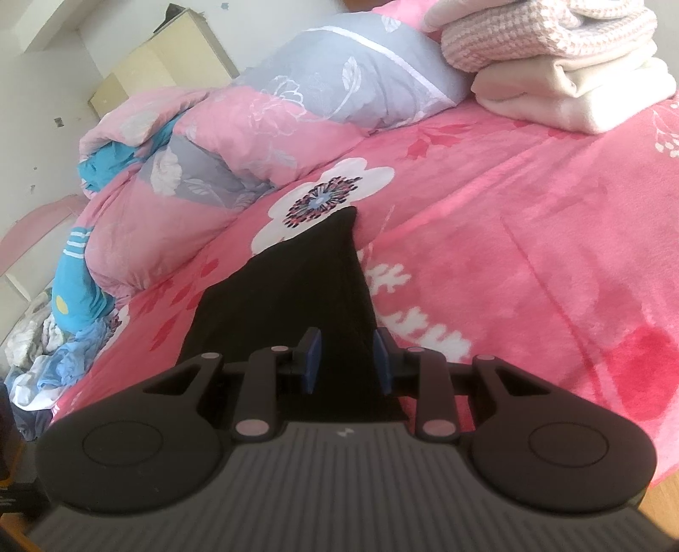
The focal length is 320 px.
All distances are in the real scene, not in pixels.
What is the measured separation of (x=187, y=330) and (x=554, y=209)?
44.3 cm

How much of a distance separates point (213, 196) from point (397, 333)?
54.1 centimetres

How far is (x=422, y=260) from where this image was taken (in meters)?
0.25

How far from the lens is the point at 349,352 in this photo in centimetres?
17.8

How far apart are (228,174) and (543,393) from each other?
2.175 ft

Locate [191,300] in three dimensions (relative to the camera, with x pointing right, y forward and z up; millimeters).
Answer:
(-248, 478, -53)

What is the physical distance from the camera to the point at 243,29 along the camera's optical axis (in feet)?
6.65

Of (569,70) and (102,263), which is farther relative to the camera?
(102,263)

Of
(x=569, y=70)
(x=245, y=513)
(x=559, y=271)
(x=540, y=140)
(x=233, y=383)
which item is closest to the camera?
(x=245, y=513)

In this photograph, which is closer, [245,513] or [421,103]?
[245,513]

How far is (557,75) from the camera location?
0.23m

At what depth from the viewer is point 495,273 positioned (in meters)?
0.20

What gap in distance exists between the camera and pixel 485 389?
7.4 centimetres

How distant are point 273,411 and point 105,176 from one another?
0.98m

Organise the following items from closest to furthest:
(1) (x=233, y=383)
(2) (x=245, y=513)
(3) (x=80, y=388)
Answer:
(2) (x=245, y=513) → (1) (x=233, y=383) → (3) (x=80, y=388)

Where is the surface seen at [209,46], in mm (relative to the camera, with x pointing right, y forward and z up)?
(-1030, 1853, 1689)

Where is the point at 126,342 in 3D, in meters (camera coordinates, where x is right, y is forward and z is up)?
(-0.416, 0.499, -0.144)

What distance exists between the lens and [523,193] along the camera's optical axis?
0.25m

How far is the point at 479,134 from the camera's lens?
0.40m

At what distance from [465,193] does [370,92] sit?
311mm

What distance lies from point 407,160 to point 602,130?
282 mm

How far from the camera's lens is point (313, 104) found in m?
0.50

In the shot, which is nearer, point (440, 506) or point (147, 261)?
point (440, 506)
